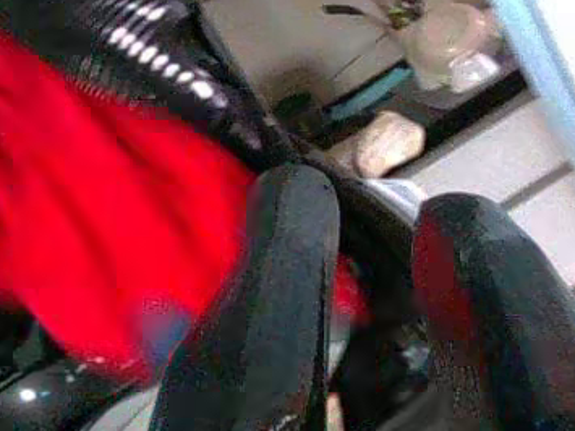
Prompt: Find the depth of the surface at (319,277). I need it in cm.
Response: That's 7.7 cm.

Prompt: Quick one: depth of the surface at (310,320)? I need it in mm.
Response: 70 mm or so.

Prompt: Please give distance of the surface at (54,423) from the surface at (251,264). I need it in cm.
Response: Estimated: 82.5 cm.

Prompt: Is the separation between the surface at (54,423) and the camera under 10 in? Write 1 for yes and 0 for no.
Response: 0

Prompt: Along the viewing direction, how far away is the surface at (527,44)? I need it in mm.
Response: About 290 mm from the camera.

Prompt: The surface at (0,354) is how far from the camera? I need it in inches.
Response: Roughly 31.2 in from the viewpoint.

